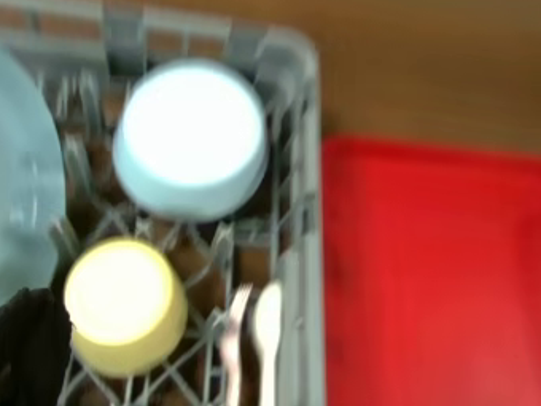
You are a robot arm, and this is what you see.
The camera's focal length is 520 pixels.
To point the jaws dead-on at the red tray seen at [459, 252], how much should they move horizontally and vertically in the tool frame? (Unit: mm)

right by 131 millimeters / down by 233 millimeters

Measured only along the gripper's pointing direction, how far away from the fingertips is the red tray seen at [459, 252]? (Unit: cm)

30.4 centimeters

